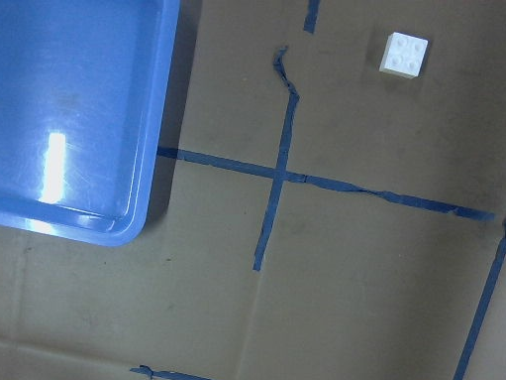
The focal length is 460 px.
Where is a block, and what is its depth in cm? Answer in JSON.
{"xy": [404, 54], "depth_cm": 41.2}
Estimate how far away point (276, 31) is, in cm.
42.9
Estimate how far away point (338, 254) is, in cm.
47.3
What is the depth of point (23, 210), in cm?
45.7
